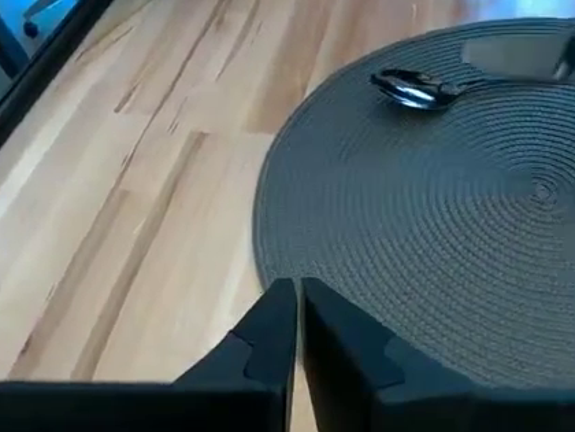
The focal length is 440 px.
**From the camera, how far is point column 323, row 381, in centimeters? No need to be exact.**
Roughly 8 centimeters

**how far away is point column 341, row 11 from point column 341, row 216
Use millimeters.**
Roughly 258 millimeters

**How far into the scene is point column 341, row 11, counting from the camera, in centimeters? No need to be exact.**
Roughly 46 centimeters

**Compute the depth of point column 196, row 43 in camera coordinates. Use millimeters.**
Roughly 473 millimeters

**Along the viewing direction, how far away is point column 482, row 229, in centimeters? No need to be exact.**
Roughly 29 centimeters

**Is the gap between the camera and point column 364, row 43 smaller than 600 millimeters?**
Yes

